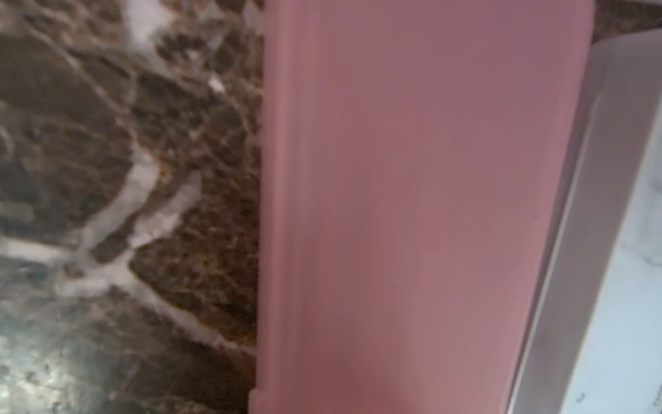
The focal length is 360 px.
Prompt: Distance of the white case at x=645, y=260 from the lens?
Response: Around 108 mm

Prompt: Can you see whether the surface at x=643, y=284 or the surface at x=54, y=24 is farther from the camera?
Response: The surface at x=643, y=284

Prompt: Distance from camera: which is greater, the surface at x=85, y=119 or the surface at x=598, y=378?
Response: The surface at x=598, y=378

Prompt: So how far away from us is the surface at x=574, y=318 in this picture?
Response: Around 106 mm

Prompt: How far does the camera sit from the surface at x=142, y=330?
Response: Around 79 mm

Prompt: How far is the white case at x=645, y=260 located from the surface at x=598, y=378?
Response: Around 38 mm

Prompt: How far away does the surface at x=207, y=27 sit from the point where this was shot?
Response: Around 76 mm

